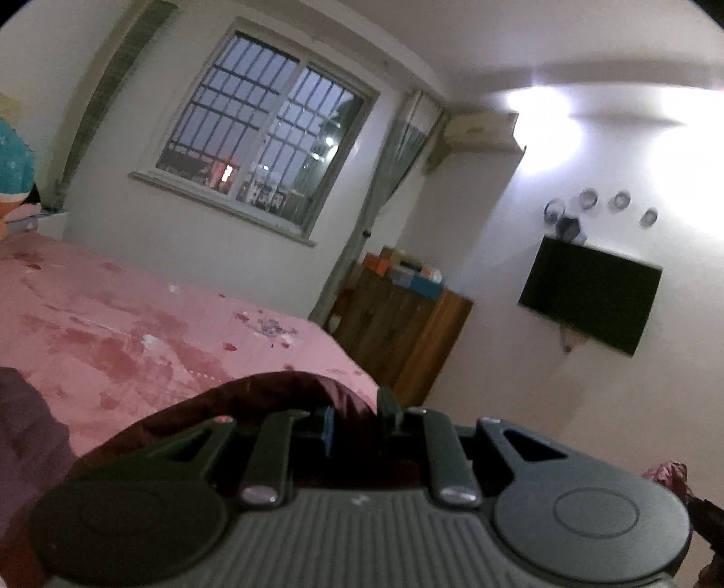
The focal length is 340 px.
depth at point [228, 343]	0.94 m
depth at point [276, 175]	2.29 m
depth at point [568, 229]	1.44 m
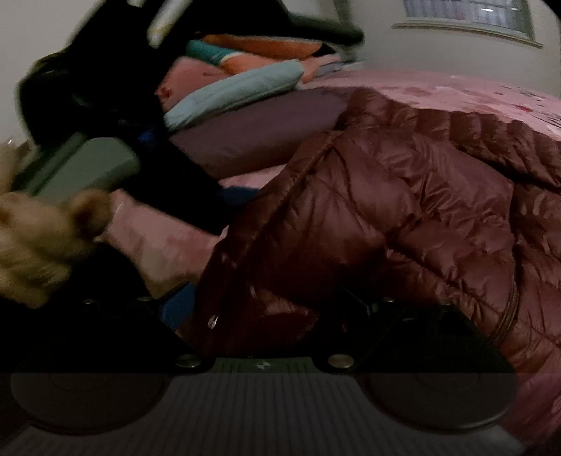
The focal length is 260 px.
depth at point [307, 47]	1.03 m
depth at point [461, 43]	1.35 m
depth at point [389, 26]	1.67 m
